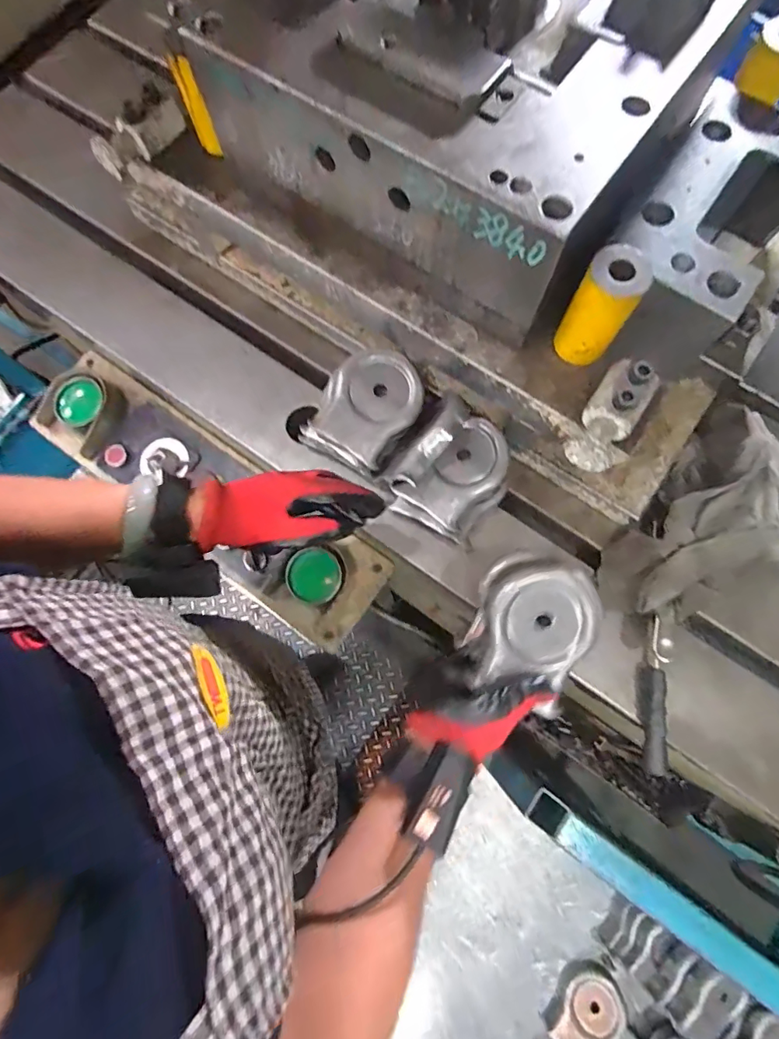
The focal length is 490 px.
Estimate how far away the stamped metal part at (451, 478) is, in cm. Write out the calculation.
Endpoints: (490, 421), (411, 520)
Actual span ~ 13.9 cm
Span in the image = sqrt((490 - 411)**2 + (520 - 421)**2) = 127 px
Depth = focal length * actual span / span in the image = 490 * 13.9 / 127 = 53.6 cm
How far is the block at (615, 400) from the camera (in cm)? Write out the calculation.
Endpoints: (648, 362), (600, 440)
Actual span ~ 8.2 cm
Span in the image = sqrt((648 - 600)**2 + (440 - 362)**2) = 92 px
Depth = focal length * actual span / span in the image = 490 * 8.2 / 92 = 43.7 cm
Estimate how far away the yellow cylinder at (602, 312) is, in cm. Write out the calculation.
Endpoints: (636, 248), (567, 363)
Actual span ~ 12.0 cm
Span in the image = sqrt((636 - 567)**2 + (363 - 248)**2) = 134 px
Depth = focal length * actual span / span in the image = 490 * 12.0 / 134 = 43.9 cm
